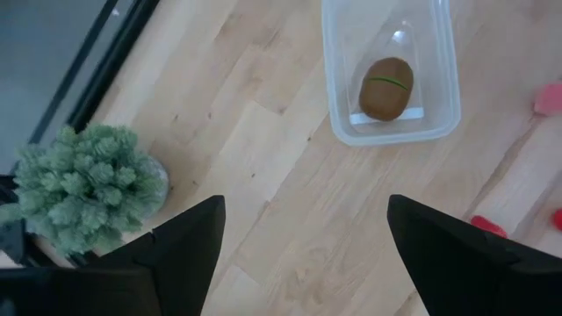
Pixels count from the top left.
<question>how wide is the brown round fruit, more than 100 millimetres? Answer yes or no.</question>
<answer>no</answer>
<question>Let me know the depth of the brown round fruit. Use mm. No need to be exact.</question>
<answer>286 millimetres</answer>
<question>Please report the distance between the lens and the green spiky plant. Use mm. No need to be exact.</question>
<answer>280 millimetres</answer>
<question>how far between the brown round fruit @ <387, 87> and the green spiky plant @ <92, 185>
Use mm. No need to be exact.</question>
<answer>311 millimetres</answer>
